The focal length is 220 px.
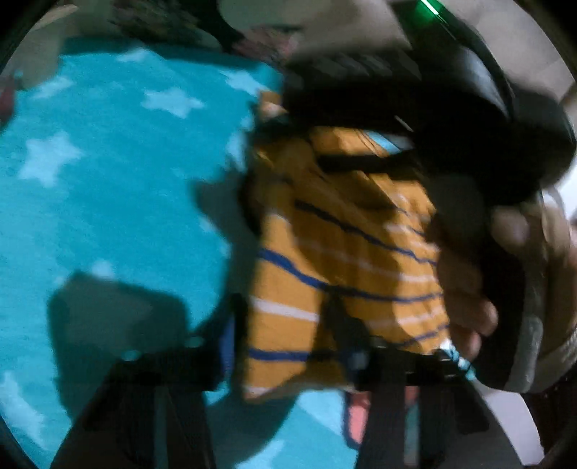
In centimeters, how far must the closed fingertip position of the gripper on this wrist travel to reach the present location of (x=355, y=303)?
4.7

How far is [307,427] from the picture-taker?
113 mm

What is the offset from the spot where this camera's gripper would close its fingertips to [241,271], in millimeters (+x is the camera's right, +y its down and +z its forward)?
(-28, -17, 4)

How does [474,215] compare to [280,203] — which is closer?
[474,215]

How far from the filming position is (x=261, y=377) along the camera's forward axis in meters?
0.09

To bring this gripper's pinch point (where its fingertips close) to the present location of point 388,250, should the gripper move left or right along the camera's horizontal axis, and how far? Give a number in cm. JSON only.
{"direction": "right", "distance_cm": 8.3}

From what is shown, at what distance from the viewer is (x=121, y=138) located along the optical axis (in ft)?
0.37

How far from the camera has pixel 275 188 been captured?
0.379 feet

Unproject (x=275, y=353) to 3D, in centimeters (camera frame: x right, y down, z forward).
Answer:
(-0.5, 5.1, 9.3)

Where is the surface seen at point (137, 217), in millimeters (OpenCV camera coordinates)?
(-87, -14, 108)

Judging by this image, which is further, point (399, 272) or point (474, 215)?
point (399, 272)

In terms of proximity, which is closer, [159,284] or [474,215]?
[474,215]

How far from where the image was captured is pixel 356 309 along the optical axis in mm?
138

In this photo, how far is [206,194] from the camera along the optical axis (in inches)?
5.46

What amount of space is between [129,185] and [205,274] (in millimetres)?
75

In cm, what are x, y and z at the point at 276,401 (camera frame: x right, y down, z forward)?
(-0.6, 9.9, 11.2)

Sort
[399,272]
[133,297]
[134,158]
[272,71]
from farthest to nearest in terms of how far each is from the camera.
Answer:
1. [272,71]
2. [399,272]
3. [134,158]
4. [133,297]

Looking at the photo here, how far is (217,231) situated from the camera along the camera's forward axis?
13.4 centimetres

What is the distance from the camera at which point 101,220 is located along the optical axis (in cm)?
9.4

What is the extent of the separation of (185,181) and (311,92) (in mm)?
98

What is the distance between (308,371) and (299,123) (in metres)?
0.13

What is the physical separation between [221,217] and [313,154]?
8.7 centimetres

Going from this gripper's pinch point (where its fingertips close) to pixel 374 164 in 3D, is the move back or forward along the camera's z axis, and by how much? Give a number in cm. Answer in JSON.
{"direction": "forward", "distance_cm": 2.8}

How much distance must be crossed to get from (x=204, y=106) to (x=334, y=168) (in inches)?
5.11

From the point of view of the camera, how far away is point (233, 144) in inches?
6.50

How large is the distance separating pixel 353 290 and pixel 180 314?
0.11 meters

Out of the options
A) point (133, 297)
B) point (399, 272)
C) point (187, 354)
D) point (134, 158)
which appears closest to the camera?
point (187, 354)
